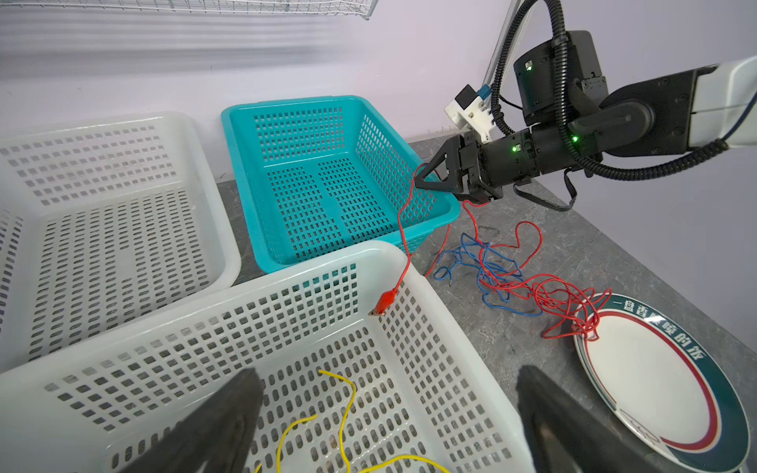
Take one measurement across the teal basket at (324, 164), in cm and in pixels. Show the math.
True size: about 26.2 cm
Edge pixels: (239, 191), (420, 159)
Size in the image = sqrt((420 - 239)^2 + (191 - 159)^2) = 184 px
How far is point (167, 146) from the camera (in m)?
0.43
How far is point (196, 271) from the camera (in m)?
0.36
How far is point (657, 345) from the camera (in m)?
0.38
